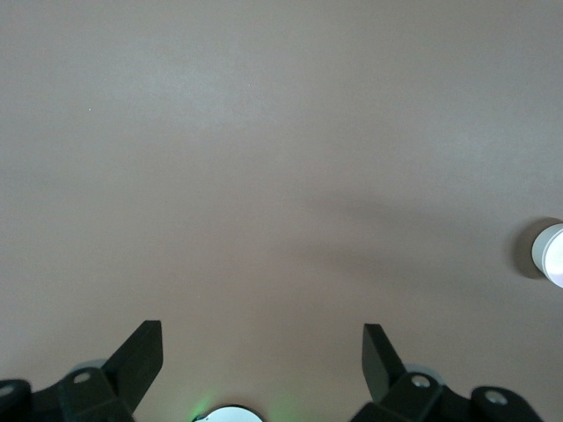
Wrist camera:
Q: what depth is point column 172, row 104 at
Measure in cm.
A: It's roughly 59.5 cm from the lens.
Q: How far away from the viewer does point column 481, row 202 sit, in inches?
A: It's roughly 24.0 in from the lens.
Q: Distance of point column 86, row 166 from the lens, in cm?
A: The depth is 62.1 cm.
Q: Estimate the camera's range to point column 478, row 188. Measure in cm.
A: The camera is 60.6 cm from point column 478, row 188.
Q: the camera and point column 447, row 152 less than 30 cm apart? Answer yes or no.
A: No.
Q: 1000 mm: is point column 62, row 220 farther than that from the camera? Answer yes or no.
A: No.
